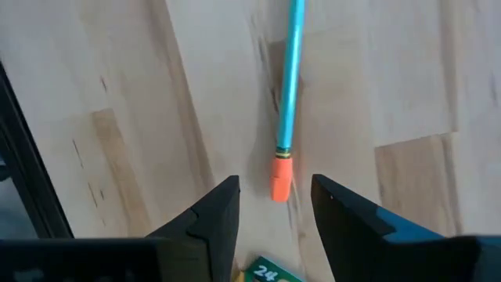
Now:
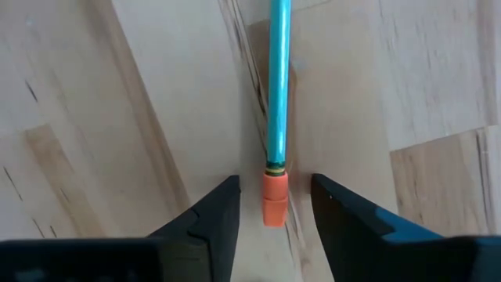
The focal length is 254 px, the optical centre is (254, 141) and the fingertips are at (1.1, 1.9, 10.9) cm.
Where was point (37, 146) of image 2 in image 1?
[100, 125]
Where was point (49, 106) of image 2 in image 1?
[114, 95]
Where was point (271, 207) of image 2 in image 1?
[278, 184]
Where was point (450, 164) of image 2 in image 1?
[423, 161]
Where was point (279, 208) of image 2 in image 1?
[284, 185]
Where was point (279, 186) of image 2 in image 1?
[285, 167]
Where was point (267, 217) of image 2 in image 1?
[274, 192]
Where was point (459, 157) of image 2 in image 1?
[430, 156]
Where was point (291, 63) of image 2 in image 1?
[299, 72]
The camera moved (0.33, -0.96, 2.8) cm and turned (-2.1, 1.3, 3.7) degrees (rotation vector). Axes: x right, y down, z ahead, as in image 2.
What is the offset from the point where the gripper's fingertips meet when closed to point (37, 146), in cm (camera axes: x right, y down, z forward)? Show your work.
In image 1: (100, 125)
Lens distortion: small
Corrected for the turn = (100, 125) rotated by (2.1, -1.3, -3.7) degrees = (91, 126)
Shift in x = 91 - 37 = 54 px
Pixels from centre = 91 - 254 = -163 px
Depth = (focal length * move right - pixels from centre * move ahead) / shift = (254 * 0.33 - (-163) * 2.8) / 54 = (83.82 - (-456.4)) / 54 = 540.22 / 54 = 10.0 cm
Right of the camera: about -8.7 cm
Down from the camera: about 0.2 cm
Offset = (right, down, depth) - fingertips = (-8.7, 0.2, 10.0) - (1.1, 1.9, 10.9) = (-9.8, -1.7, -0.9) cm
Would the fingertips close on that exact spot? no
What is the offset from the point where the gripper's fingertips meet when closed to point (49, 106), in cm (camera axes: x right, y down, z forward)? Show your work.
In image 1: (114, 95)
Lens distortion: small
Corrected for the turn = (114, 95) rotated by (2.1, -1.3, -3.7) degrees = (102, 94)
Shift in x = 102 - 49 = 53 px
Pixels from centre = 102 - 254 = -152 px
Depth = (focal length * move right - pixels from centre * move ahead) / shift = (254 * 0.33 - (-152) * 2.8) / 53 = (83.82 - (-425.6)) / 53 = 509.42 / 53 = 9.6 cm
Right of the camera: about -7.9 cm
Down from the camera: about -1.4 cm
Offset = (right, down, depth) - fingertips = (-7.9, -1.4, 9.6) - (1.1, 1.9, 10.9) = (-9.0, -3.3, -1.3) cm
Would the fingertips close on that exact spot? no
